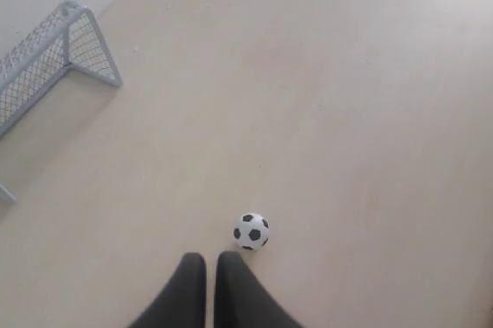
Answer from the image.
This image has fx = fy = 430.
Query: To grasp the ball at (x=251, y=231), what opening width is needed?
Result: 33 mm
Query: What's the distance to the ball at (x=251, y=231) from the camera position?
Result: 392 mm
